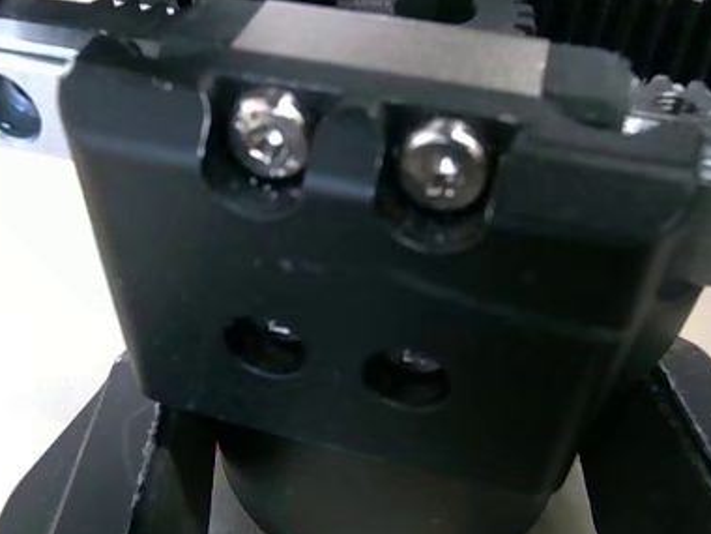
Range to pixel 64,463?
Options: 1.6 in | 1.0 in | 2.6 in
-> 2.6 in
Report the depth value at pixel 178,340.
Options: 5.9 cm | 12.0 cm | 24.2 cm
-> 5.9 cm
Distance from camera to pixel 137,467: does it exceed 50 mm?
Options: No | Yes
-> Yes
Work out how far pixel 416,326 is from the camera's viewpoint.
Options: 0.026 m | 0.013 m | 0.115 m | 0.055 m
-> 0.055 m
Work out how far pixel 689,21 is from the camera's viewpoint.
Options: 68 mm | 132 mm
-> 68 mm
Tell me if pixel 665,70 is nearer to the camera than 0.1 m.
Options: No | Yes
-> Yes
